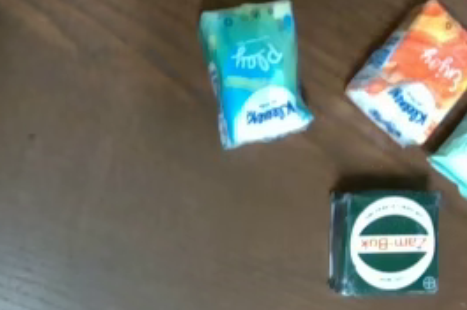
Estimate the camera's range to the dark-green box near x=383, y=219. ~34 centimetres.
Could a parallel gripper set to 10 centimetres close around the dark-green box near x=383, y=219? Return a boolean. True
